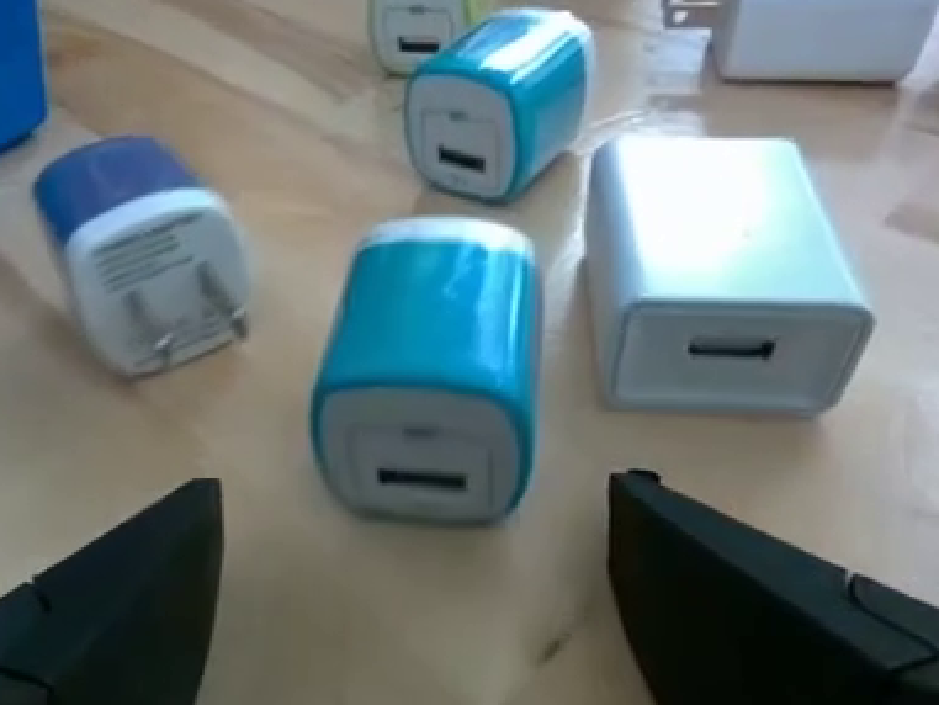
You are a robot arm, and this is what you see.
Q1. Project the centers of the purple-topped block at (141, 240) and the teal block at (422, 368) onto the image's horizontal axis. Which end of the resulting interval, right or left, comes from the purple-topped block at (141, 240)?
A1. left

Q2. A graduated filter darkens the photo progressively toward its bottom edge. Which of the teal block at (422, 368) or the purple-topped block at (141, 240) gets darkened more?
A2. the teal block

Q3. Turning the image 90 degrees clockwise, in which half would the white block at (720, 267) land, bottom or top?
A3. bottom

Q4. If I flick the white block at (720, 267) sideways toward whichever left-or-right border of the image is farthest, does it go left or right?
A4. left

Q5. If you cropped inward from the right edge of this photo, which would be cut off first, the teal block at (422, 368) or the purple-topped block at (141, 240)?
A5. the teal block

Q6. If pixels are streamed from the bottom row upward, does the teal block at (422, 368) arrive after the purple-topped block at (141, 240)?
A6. no

